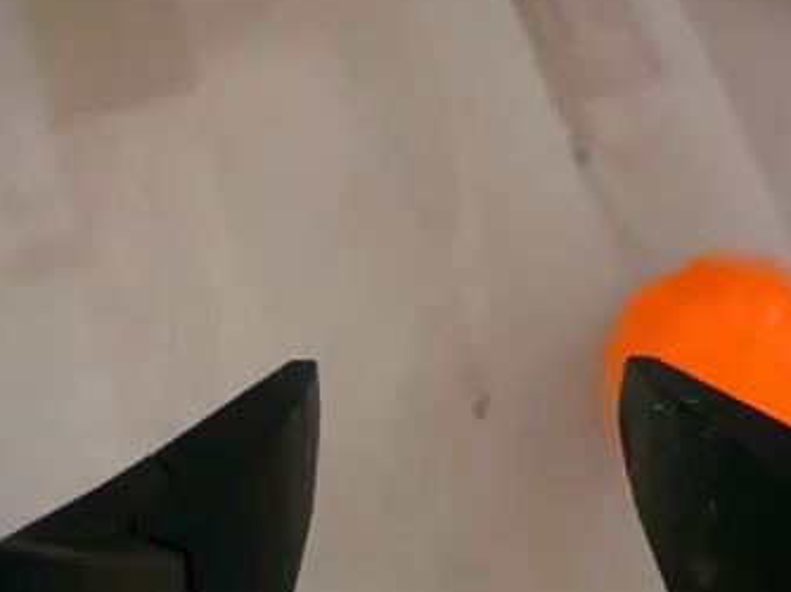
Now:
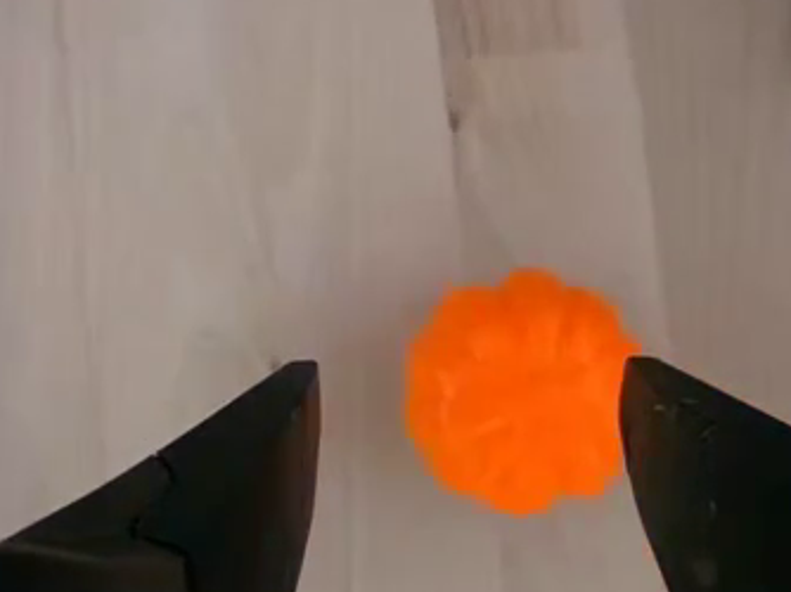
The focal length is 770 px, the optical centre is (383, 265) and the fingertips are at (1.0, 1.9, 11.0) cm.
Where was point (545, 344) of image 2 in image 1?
[738, 319]
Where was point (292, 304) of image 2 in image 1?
[481, 344]
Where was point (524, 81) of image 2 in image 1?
[632, 113]
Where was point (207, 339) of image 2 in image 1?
[412, 390]
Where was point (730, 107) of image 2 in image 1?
out of view
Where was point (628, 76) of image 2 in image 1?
[719, 92]
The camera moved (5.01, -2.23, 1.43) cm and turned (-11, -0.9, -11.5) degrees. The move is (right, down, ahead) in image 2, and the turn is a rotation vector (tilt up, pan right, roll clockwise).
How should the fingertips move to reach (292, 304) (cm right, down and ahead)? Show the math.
Match in image 1: (481, 344)
Lens distortion: small
Without the rotation = (481, 344) rotated by (11, 0.9, 11.5) degrees = (490, 216)
Disparity in x = 490 - 292 = 198 px
Pixels from centre = 490 - 383 = 107 px
Depth = (focal length × move right - pixels from centre × move ahead) / disparity = (770 × 5.01 - 107 × 1.43) / 198 = (3857.7 - 153.01) / 198 = 3704.69 / 198 = 18.7 cm
Right of the camera = (x - centre x) × depth / focal length = (292 - 383) × 18.7 / 770 = -2.2 cm
Down from the camera = (y - centre y) × depth / focal length = (304 - 265) × 18.7 / 770 = 0.9 cm
From the fingertips = (right, down, depth) - fingertips = (-2.2, 0.9, 18.7) - (1.0, 1.9, 11.0) = (-3.2, -1.0, 7.7) cm
Between the fingers? no
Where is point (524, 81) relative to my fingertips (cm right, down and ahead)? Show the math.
Match in image 1: (632, 113)
Lens distortion: small
Without the rotation = (632, 113) rotated by (11, 0.9, 11.5) degrees = (701, 10)
Disparity in x = 701 - 524 = 177 px
Pixels from centre = 701 - 383 = 318 px
Depth = (focal length × move right - pixels from centre × move ahead) / disparity = (770 × 5.01 - 318 × 1.43) / 177 = (3857.7 - 454.74) / 177 = 3402.96 / 177 = 19.2 cm
Right of the camera = (x - centre x) × depth / focal length = (524 - 383) × 19.2 / 770 = 3.5 cm
Down from the camera = (y - centre y) × depth / focal length = (81 - 265) × 19.2 / 770 = -4.6 cm
From the fingertips = (right, down, depth) - fingertips = (3.5, -4.6, 19.2) - (1.0, 1.9, 11.0) = (2.5, -6.5, 8.2) cm
Between the fingers? no
